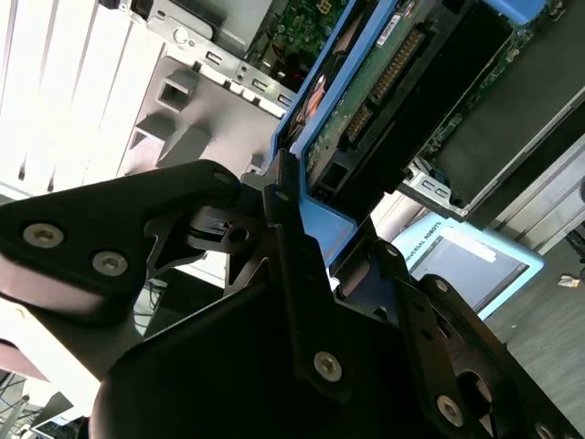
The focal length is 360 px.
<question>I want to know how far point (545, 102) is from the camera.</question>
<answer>around 12.1 inches</answer>
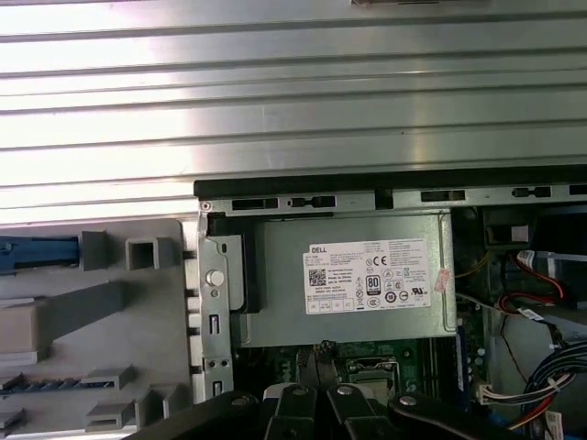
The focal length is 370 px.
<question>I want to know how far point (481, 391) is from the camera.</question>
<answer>around 13.3 inches</answer>
